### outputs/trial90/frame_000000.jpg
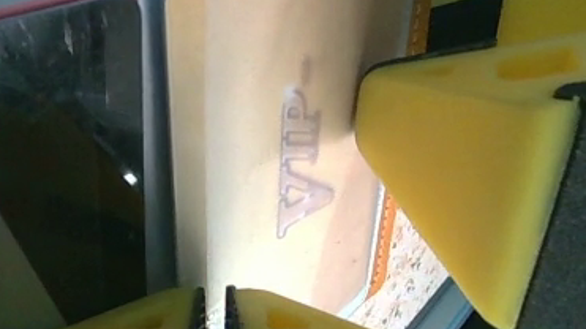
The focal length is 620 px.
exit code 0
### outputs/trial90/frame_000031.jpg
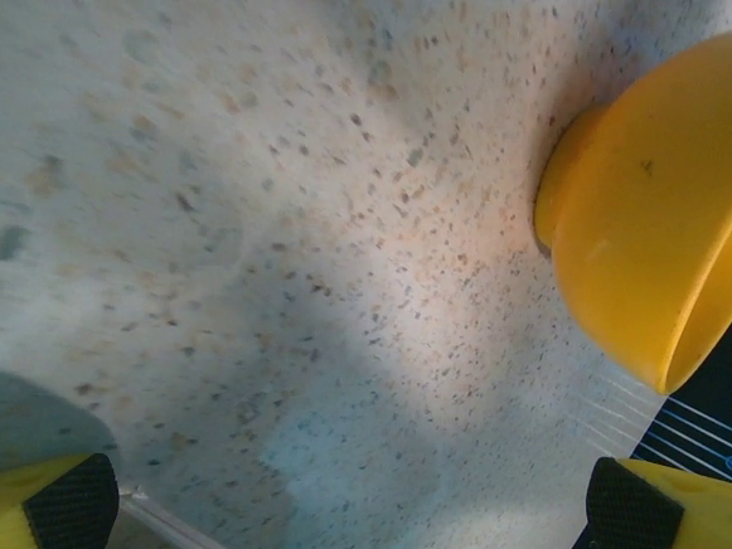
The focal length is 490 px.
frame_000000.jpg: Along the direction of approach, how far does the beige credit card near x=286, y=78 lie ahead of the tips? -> Looks like 19 millimeters.
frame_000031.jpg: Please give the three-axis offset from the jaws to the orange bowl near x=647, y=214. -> Move the gripper 74 millimeters to the right, 37 millimeters up and 52 millimeters forward.
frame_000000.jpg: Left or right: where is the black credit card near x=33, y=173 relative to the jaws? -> Left, I think.
